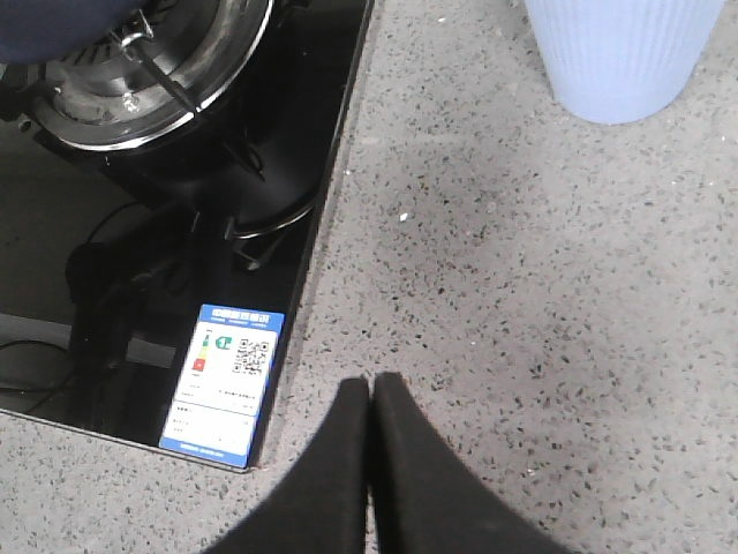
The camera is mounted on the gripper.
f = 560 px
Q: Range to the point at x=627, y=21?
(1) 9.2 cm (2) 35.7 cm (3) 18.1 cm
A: 3
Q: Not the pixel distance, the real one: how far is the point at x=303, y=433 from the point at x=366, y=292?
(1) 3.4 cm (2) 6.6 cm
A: 2
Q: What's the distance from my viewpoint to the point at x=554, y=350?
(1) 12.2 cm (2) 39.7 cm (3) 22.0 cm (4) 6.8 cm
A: 3
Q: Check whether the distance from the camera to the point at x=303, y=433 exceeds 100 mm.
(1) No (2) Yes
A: 2
